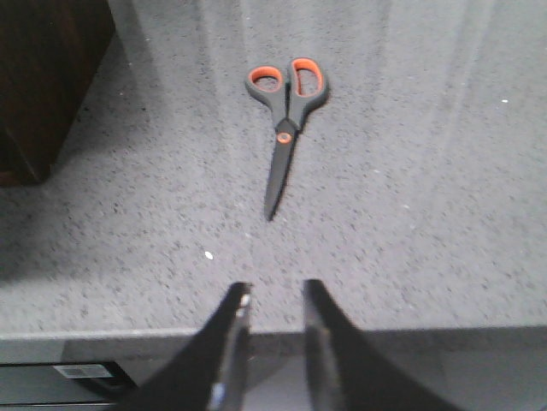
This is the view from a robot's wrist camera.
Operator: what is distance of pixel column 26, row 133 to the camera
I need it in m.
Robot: roughly 0.310 m
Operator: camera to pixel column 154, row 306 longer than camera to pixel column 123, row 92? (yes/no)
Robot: no
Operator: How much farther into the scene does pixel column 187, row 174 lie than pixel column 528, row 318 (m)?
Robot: roughly 0.088 m
